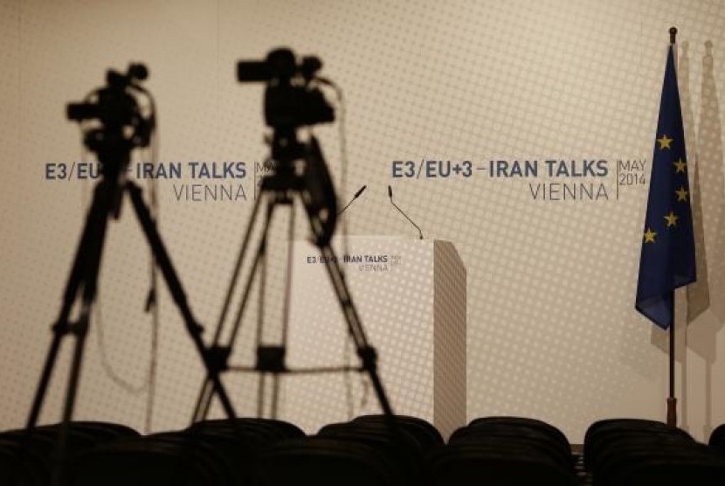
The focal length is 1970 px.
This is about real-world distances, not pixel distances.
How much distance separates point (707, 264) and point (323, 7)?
2.99 meters

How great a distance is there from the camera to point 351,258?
10.9 meters

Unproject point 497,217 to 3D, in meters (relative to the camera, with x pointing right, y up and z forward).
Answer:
(0.83, 0.16, 12.10)

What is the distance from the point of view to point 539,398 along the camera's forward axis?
12.0 metres

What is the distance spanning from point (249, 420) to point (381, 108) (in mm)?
5119

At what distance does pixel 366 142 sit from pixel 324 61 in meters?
0.59

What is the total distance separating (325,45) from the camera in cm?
1255

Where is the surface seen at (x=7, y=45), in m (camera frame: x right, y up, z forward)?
(-2.41, 1.34, 13.37)

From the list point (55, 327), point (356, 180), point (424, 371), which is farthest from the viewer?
point (356, 180)

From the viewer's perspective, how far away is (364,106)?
12.4m

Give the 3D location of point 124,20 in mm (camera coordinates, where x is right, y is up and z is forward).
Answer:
(-1586, 1481, 13125)

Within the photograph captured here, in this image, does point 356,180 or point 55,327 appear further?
point 356,180

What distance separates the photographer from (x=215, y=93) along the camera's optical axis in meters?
12.8

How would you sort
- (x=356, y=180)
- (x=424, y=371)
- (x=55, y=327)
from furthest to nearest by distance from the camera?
(x=356, y=180) > (x=424, y=371) > (x=55, y=327)

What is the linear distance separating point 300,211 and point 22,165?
2.07m

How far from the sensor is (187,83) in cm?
1290

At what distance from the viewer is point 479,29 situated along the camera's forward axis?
40.0 feet

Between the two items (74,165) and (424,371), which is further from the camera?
(74,165)

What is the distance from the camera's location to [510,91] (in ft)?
39.7

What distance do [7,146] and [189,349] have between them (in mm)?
1954

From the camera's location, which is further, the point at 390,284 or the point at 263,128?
the point at 263,128

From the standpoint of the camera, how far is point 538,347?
12.0m

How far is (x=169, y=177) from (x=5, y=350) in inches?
65.7
